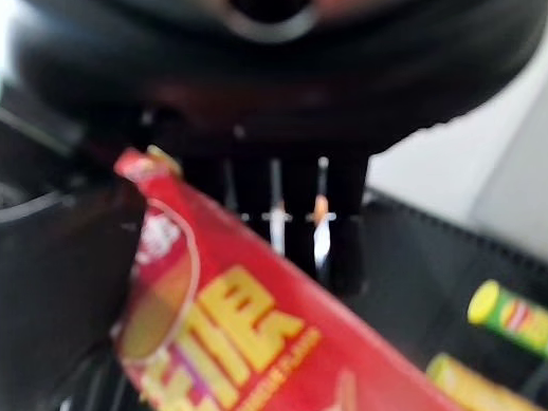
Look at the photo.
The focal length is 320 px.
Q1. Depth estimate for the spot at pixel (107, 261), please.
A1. About 7.2 centimetres.

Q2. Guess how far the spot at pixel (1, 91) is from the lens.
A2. About 6.1 centimetres.

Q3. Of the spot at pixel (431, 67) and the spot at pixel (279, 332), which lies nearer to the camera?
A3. The spot at pixel (431, 67).

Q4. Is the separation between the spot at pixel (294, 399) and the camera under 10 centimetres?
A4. Yes.

